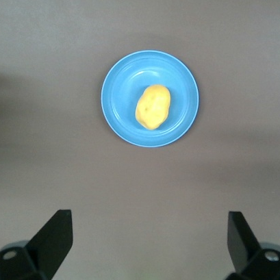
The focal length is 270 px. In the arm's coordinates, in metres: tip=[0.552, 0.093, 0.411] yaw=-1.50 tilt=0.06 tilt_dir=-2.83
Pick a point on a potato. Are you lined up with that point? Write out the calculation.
Potato: pixel (153, 106)
Where the gripper would land: (159, 119)
Gap right in the image ≈ -0.012 m
Gap up in the image ≈ 0.025 m
Image right, in the arm's axes = (cos(yaw), sin(yaw)) = (cos(-1.50), sin(-1.50)) = (0.071, -0.997)
Image up, in the arm's axes = (-sin(yaw), cos(yaw)) = (0.997, 0.071)
Move = gap right · image right + gap up · image up = -0.012 · (0.071, -0.997) + 0.025 · (0.997, 0.071) = (0.024, 0.014) m
New position = tip + move = (0.552, 0.093) + (0.024, 0.014) = (0.576, 0.107) m
Length of the move = √(0.024² + 0.014²) = 0.028 m
Lined up (within 0.02 m)? 0.028 ≥ 0.02, so no
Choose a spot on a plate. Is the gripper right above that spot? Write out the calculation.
Plate: pixel (115, 103)
Where the gripper would land: (159, 119)
Gap right in the image ≈ -0.092 m
Gap up in the image ≈ 0.028 m
Image right, in the arm's axes = (cos(yaw), sin(yaw)) = (cos(-1.50), sin(-1.50)) = (0.071, -0.997)
Image up, in the arm's axes = (-sin(yaw), cos(yaw)) = (0.997, 0.071)
Move = gap right · image right + gap up · image up = -0.092 · (0.071, -0.997) + 0.028 · (0.997, 0.071) = (0.021, 0.094) m
New position = tip + move = (0.552, 0.093) + (0.021, 0.094) = (0.573, 0.187) m
Length of the move = √(0.021² + 0.094²) = 0.096 m
Lined up (within 0.02 m)? 0.096 ≥ 0.02, so no
